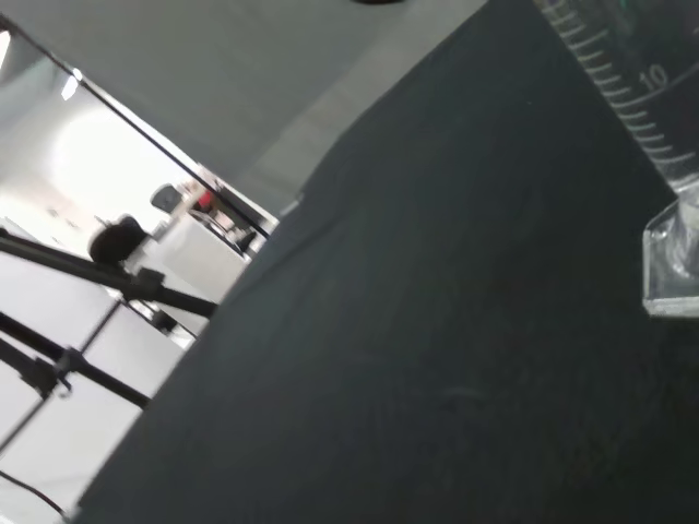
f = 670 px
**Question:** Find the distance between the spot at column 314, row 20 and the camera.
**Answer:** Somewhere near 184.1 cm.

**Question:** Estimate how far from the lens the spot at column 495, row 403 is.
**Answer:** The depth is 20.1 cm.

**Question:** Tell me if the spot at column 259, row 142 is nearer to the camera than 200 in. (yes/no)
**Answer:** yes

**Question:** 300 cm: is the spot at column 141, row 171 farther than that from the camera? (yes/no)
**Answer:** yes

